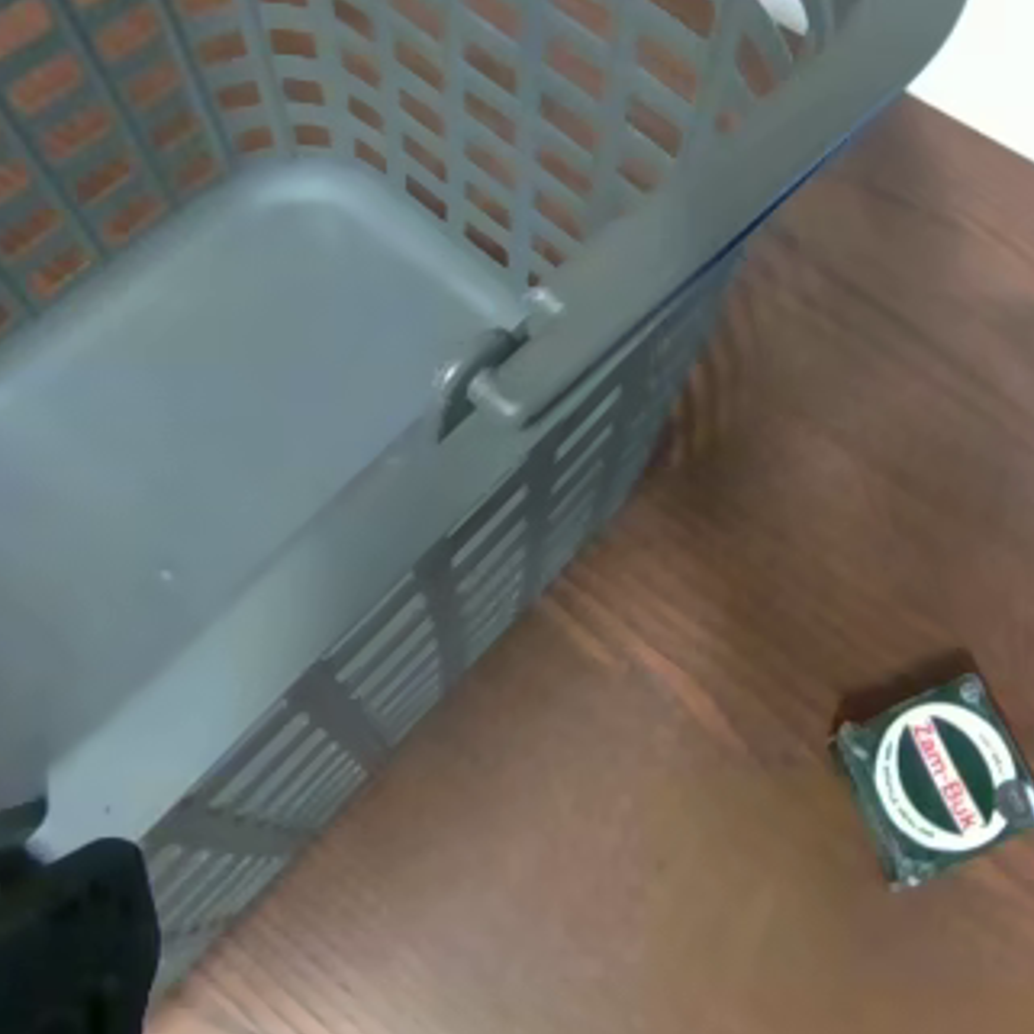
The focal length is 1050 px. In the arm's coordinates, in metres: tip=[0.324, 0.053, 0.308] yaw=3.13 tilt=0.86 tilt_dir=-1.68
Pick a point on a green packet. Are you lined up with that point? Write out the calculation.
Green packet: pixel (935, 761)
Spot straight below the gripper: (550, 959)
Gap right in the picture: about 0.143 m
Gap up in the picture: about 0.072 m
Picture right, in the arm's axes = (cos(yaw), sin(yaw)) = (cos(3.13), sin(3.13)) = (-1.000, 0.012)
Picture up, in the arm's axes = (-sin(yaw), cos(yaw)) = (-0.012, -1.000)
Move = gap right * picture right + gap up * picture up = 0.143 * (-1.000, 0.012) + 0.072 * (-0.012, -1.000) = (-0.144, -0.070) m
Goal = tip + move = (0.324, 0.053) + (-0.144, -0.070) = (0.180, -0.017) m
Distance to move = sqrt((-0.144)^2 + (-0.070)^2) = 0.160 m
Lined up (within 0.02 m)? 0.160 >= 0.02, so no
